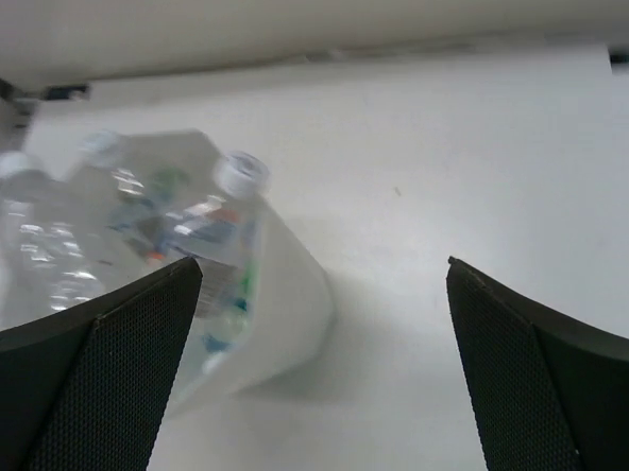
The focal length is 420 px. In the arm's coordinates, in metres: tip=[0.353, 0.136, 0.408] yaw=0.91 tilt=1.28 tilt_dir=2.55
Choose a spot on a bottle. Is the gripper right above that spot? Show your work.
Bottle: at (57, 254)
Going straight down, the gripper lands at: (414, 353)
Offset right in the image ≈ -0.256 m
Offset up in the image ≈ 0.058 m
Image right, in the arm's axes = (cos(yaw), sin(yaw)) = (cos(0.91), sin(0.91)) = (0.614, 0.790)
Image up, in the arm's axes = (-sin(yaw), cos(yaw)) = (-0.790, 0.614)
Move = offset right * image right + offset up * image up = -0.256 * (0.614, 0.790) + 0.058 * (-0.790, 0.614) = (-0.203, -0.167) m
Target = tip + move = (0.353, 0.136) + (-0.203, -0.167) = (0.150, -0.031) m
Length of the move = sqrt((-0.203)^2 + (-0.167)^2) = 0.263 m
Lined up (within 0.02 m)? 0.263 >= 0.02, so no
